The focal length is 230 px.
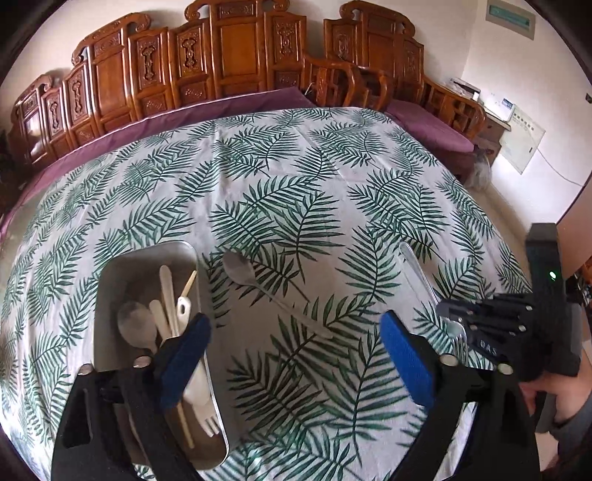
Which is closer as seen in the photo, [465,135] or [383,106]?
[383,106]

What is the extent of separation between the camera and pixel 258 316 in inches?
8.87

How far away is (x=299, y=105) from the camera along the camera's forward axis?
0.82 meters

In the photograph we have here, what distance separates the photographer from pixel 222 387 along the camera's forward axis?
0.591 feet

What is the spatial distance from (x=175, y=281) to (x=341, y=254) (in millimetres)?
199

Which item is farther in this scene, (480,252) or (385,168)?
(385,168)

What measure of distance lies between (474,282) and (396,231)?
0.15m

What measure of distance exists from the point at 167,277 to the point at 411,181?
427 millimetres

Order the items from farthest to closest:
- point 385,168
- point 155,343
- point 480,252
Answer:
point 385,168 → point 480,252 → point 155,343

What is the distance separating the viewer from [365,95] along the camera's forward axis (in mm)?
697

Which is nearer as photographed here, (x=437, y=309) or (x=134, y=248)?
(x=437, y=309)

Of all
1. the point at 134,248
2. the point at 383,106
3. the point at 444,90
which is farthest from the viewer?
the point at 444,90

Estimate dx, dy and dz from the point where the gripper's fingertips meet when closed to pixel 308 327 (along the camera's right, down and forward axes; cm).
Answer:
(1.3, 4.1, 9.0)

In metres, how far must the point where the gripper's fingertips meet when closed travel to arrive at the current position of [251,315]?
0.11

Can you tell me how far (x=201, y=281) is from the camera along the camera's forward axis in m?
0.20

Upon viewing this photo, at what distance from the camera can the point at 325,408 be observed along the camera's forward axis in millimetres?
175

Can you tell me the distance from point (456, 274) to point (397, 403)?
0.20m

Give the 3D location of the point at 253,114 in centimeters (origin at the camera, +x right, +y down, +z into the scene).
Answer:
(-10.8, -35.3, 50.1)

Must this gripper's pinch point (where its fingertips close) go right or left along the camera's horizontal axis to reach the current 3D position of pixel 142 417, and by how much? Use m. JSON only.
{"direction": "left", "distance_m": 0.049}

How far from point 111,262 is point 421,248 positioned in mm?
391

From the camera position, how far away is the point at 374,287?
0.823ft

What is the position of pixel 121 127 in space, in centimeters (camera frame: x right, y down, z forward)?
(-89.2, -63.7, 78.0)

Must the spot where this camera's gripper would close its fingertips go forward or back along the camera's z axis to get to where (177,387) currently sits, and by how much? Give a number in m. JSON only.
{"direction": "back", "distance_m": 0.057}

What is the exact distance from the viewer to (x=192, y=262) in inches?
8.90

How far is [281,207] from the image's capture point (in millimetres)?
313

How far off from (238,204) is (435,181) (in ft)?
1.26

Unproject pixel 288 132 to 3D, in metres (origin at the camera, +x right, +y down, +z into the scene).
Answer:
(-0.017, -0.260, 0.449)
